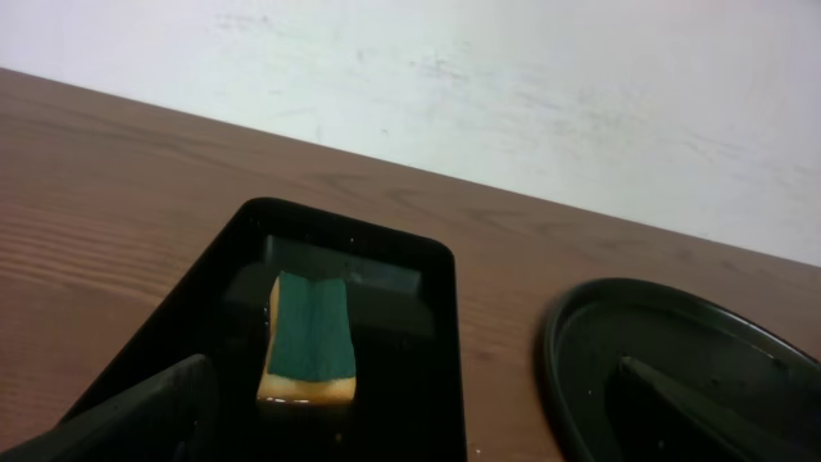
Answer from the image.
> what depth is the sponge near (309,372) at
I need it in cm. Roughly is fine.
It's roughly 26 centimeters from the lens.
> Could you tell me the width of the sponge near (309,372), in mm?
Best guess: 52 millimeters.
